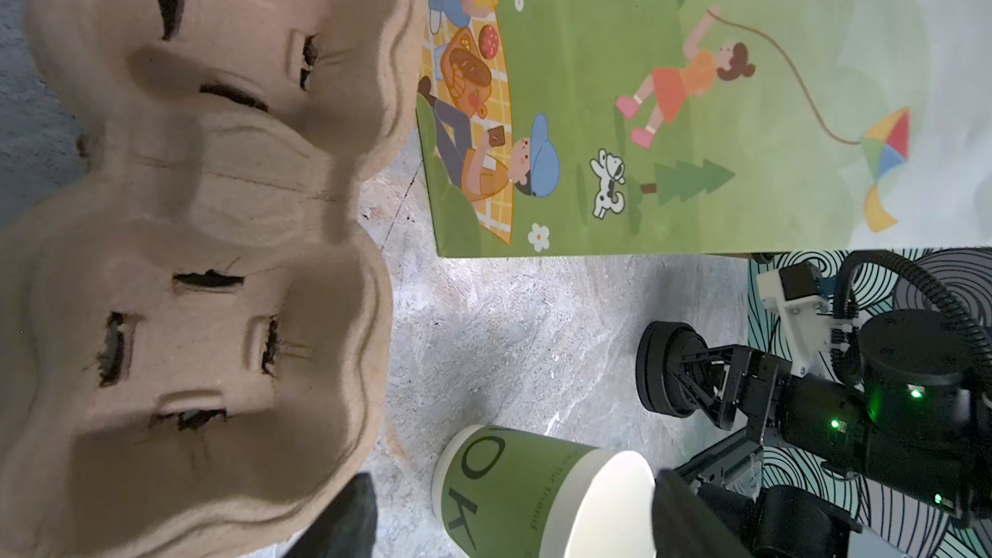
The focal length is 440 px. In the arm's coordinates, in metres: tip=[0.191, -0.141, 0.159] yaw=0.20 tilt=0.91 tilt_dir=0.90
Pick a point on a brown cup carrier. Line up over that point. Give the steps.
Brown cup carrier: pixel (161, 399)
Going straight down, the gripper lands at: (329, 402)
Error right in the image: about -0.044 m
Error up in the image: about 0.003 m
Image right, in the arm's axes = (cos(yaw), sin(yaw)) = (cos(0.20), sin(0.20)) = (0.980, 0.199)
Image up, in the arm's axes = (-sin(yaw), cos(yaw)) = (-0.199, 0.980)
Move = error right * image right + error up * image up = -0.044 * (0.980, 0.199) + 0.003 * (-0.199, 0.980) = (-0.044, -0.006) m
Target = tip + move = (0.191, -0.141) + (-0.044, -0.006) = (0.147, -0.147) m
Distance to move = sqrt((-0.044)^2 + (-0.006)^2) = 0.044 m
Lined up before moving (within 0.02 m)? 0.044 >= 0.02, so no
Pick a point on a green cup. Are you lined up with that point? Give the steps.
Green cup: pixel (539, 502)
Going straight down, the gripper lands at: (329, 402)
Error right in the image: about 0.093 m
Error up in the image: about -0.059 m
Image right, in the arm's axes = (cos(yaw), sin(yaw)) = (cos(0.20), sin(0.20)) = (0.980, 0.199)
Image up, in the arm's axes = (-sin(yaw), cos(yaw)) = (-0.199, 0.980)
Move = error right * image right + error up * image up = 0.093 * (0.980, 0.199) + (-0.059) * (-0.199, 0.980) = (0.103, -0.039) m
Target = tip + move = (0.191, -0.141) + (0.103, -0.039) = (0.294, -0.180) m
Distance to move = sqrt(0.103^2 + (-0.039)^2) = 0.110 m
Lined up (within 0.02 m)? 0.110 >= 0.02, so no
